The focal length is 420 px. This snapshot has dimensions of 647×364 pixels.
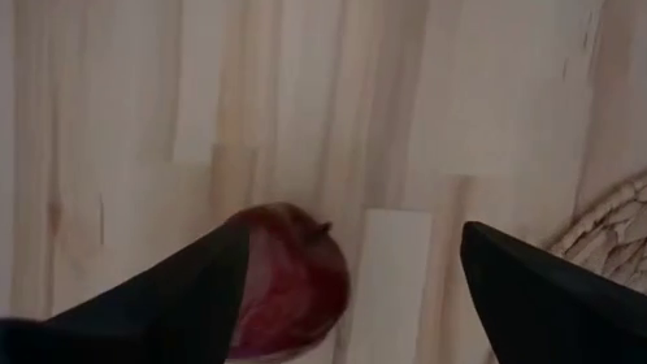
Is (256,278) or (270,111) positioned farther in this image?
(270,111)

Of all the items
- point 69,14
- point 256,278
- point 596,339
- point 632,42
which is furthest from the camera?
point 632,42

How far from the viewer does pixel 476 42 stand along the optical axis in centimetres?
25.3

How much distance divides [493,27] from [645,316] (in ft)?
0.754

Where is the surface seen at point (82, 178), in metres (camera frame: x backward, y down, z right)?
(-0.247, -0.002, -0.142)

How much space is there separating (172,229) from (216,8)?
0.133 meters

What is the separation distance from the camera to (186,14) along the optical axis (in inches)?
9.43

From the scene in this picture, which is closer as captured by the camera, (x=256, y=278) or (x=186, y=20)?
(x=256, y=278)

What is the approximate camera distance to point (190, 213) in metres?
0.255

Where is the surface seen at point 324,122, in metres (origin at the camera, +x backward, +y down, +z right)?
(-0.253, -0.036, 0.000)

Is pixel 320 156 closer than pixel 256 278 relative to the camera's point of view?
No

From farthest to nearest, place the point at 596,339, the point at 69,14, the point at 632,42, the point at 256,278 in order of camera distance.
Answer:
the point at 632,42 → the point at 69,14 → the point at 256,278 → the point at 596,339

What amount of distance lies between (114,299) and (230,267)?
28 millimetres

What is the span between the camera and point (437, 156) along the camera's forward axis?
261mm

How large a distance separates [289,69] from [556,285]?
20.4 cm

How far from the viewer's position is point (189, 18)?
240 millimetres

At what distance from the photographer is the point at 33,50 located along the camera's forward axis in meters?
0.236

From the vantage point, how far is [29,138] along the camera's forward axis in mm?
242

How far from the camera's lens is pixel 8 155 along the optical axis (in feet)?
0.796

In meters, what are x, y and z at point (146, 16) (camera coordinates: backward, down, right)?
(-0.238, -0.095, -0.102)

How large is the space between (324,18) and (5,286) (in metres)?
0.249

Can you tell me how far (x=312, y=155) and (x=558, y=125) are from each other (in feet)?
0.514

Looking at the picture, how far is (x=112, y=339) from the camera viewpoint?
0.052 metres
